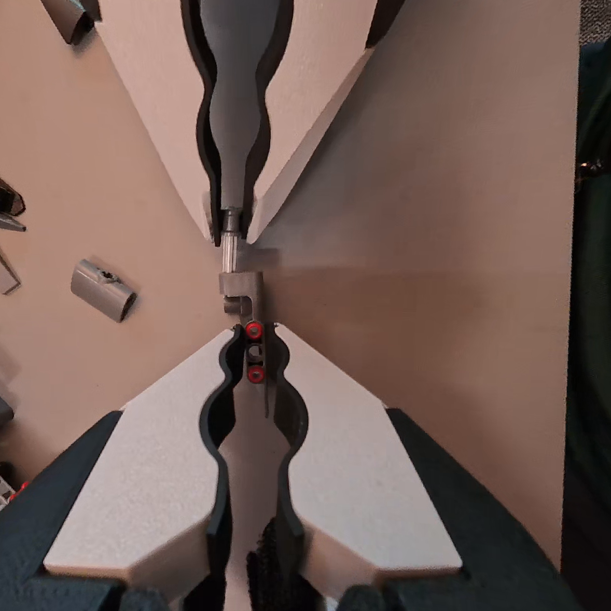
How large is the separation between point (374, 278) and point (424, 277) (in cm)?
1.9

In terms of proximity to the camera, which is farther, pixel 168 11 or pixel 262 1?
pixel 262 1

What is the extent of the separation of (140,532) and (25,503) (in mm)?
22

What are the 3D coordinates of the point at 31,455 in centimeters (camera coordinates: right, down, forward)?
(-11.7, 6.4, 15.5)

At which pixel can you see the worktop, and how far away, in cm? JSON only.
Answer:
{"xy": [431, 360], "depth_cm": 17.3}

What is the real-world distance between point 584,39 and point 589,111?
1.115 feet

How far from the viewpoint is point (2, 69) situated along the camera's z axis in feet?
0.552

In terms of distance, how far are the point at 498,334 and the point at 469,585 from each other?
0.131 metres

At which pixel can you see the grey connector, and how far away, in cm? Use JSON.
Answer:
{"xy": [239, 289], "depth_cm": 14.7}

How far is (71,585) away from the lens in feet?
0.167

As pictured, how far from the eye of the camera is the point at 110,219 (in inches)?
6.58

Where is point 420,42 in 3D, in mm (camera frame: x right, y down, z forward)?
(40, -94, 183)

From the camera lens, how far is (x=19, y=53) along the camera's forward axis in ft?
0.556

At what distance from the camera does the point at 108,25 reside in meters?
0.100

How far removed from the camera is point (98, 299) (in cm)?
15.9

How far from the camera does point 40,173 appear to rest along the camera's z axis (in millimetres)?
166

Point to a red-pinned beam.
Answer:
[254, 353]

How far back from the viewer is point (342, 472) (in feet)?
0.249
